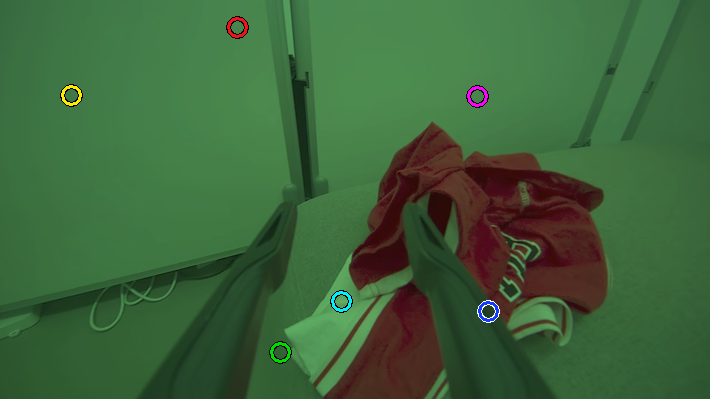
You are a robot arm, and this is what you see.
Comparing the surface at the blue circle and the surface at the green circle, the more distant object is the surface at the green circle.
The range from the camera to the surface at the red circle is 19.4 in.
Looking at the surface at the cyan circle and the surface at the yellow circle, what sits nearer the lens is the surface at the cyan circle.
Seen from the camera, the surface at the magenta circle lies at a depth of 30.6 in.
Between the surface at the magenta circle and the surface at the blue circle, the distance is 33.4 in.
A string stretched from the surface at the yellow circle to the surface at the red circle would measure 12.2 in.
